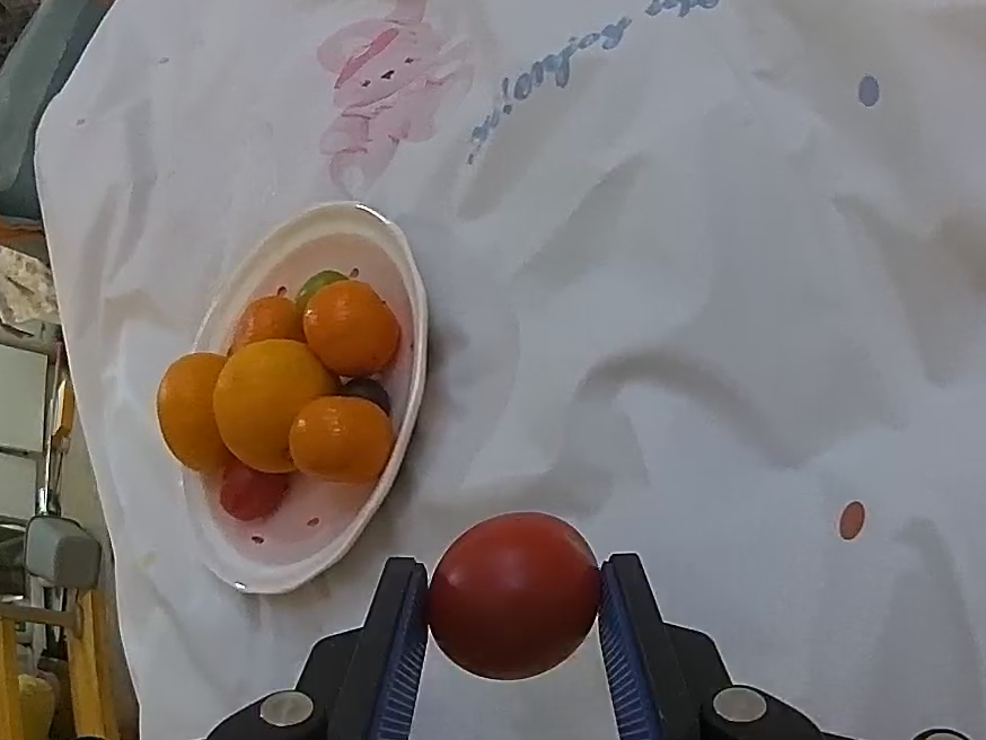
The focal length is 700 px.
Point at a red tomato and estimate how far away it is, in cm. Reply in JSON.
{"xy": [513, 595], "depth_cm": 11.6}
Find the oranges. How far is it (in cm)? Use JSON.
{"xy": [270, 404], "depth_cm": 29.2}
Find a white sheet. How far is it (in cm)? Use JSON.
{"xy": [880, 328], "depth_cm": 18.0}
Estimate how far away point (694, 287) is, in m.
0.21
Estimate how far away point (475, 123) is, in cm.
30.5
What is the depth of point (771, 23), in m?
0.22
